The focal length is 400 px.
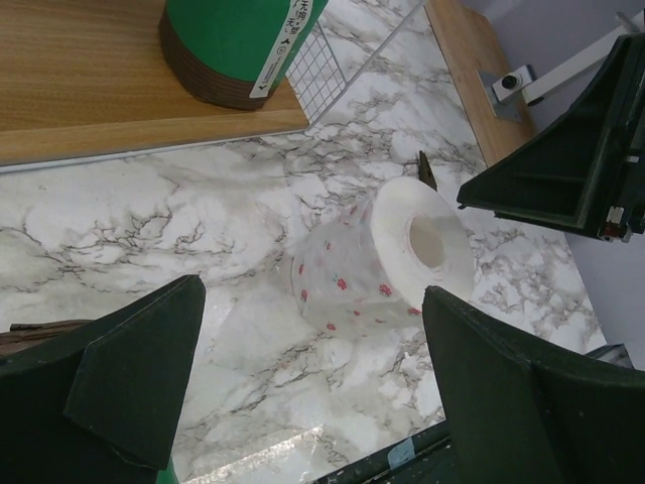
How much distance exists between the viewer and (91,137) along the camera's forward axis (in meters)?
0.28

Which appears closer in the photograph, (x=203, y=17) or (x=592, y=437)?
(x=592, y=437)

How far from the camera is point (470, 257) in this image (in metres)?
0.33

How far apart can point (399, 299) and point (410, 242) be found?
4.5 cm

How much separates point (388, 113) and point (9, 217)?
1.428 ft

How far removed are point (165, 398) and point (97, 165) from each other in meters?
0.24

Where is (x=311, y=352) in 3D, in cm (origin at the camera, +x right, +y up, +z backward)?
(-1.2, -9.2, -34.5)

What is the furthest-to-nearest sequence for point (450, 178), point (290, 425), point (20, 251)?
point (450, 178), point (290, 425), point (20, 251)

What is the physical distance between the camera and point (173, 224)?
0.31m

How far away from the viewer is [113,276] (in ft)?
0.90

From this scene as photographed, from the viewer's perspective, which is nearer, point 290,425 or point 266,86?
point 290,425

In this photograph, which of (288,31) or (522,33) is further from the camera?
(522,33)

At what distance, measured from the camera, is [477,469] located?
0.10 meters

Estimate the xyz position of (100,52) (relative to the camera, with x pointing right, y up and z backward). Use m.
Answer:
(-0.178, 0.153, -0.309)

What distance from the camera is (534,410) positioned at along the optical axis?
6.9cm

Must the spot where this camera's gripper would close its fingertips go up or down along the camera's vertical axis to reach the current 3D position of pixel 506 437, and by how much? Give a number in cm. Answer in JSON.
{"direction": "down", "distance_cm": 2.0}

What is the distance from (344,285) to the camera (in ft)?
0.98

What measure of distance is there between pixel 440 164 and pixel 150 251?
1.374 feet

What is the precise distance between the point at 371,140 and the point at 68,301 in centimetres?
36.8

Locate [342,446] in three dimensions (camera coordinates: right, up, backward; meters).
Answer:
(0.014, -0.168, -0.332)

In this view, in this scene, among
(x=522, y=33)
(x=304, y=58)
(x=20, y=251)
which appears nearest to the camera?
(x=20, y=251)

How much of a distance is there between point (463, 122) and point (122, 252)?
0.56m

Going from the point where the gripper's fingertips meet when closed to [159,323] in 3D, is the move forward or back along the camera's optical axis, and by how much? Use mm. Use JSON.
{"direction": "back", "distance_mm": 38}

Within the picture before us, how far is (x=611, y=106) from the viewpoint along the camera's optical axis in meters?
0.20

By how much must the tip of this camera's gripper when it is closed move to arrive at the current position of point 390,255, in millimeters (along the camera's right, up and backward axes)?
(51, 13, -123)

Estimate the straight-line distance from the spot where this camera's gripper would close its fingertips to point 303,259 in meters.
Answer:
0.20

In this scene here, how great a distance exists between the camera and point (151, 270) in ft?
0.95
